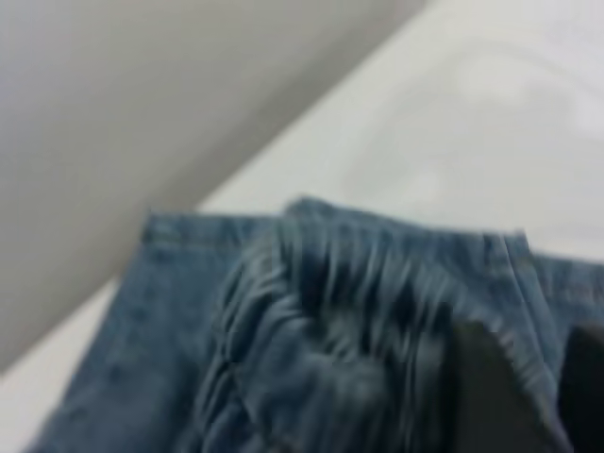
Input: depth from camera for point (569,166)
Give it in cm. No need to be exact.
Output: The camera is 32 cm from point (569,166).
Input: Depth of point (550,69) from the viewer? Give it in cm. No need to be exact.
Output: 37 cm or so.
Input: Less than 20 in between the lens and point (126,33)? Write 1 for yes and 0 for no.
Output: 1
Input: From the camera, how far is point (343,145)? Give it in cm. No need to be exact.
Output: 34 cm.
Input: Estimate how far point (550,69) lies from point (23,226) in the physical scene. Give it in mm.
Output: About 337 mm, straight-line.
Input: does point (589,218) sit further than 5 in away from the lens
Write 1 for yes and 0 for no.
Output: 1
